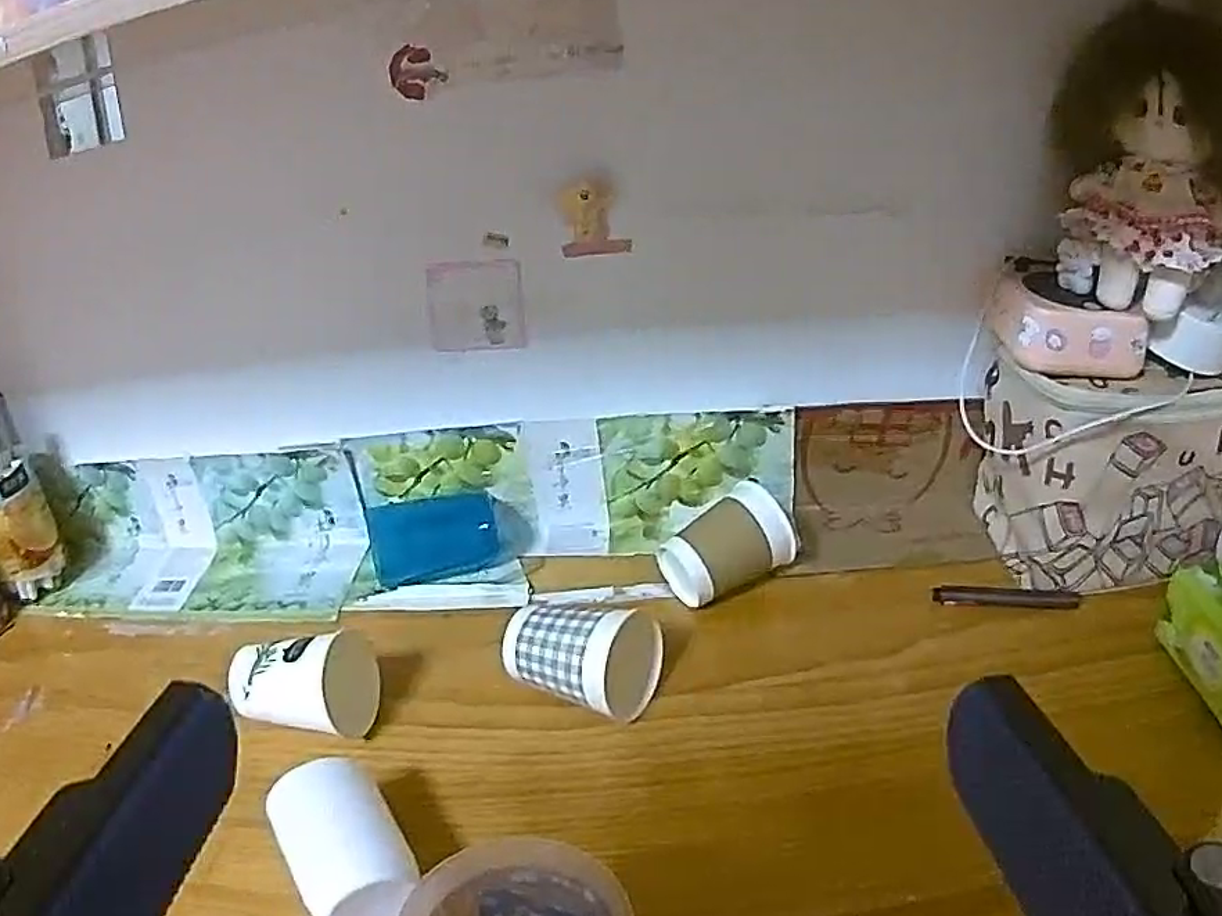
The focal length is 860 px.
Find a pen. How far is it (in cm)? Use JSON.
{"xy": [1005, 597], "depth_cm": 55.9}
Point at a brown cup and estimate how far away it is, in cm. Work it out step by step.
Pixel: (728, 545)
Edges: (706, 507), (747, 587)
Size in the image = √((747 − 706)² + (587 − 507)²) = 90 px
Physical size ≈ 6.4 cm
Distance = focal length × physical size / size in the image = 860 × 6.4 / 90 = 61.2 cm
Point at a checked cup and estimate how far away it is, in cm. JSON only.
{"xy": [582, 660], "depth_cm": 49.3}
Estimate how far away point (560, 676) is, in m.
0.50
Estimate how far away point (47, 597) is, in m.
0.68
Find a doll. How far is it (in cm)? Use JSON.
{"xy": [1163, 196], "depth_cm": 46.6}
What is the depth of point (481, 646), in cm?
59.3
